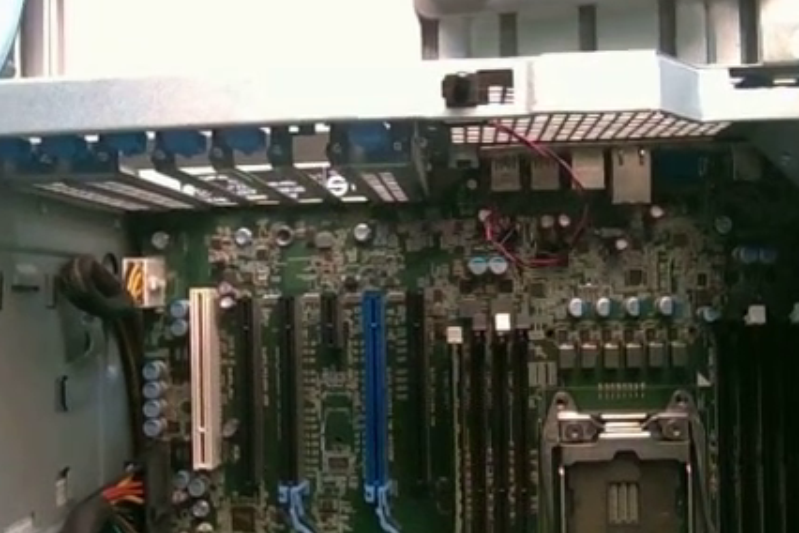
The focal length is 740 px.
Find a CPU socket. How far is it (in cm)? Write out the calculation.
Pixel: (629, 522)
Opposite edges: (545, 503), (706, 500)
Size in the image = √((706 − 545)² + (503 − 500)²) = 161 px
True size ≈ 7.5 cm
Distance from the camera = focal length × true size ÷ size in the image = 740 × 7.5 ÷ 161 = 34.5 cm
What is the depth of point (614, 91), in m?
0.20
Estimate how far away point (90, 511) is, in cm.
30.5
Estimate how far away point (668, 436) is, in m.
0.34
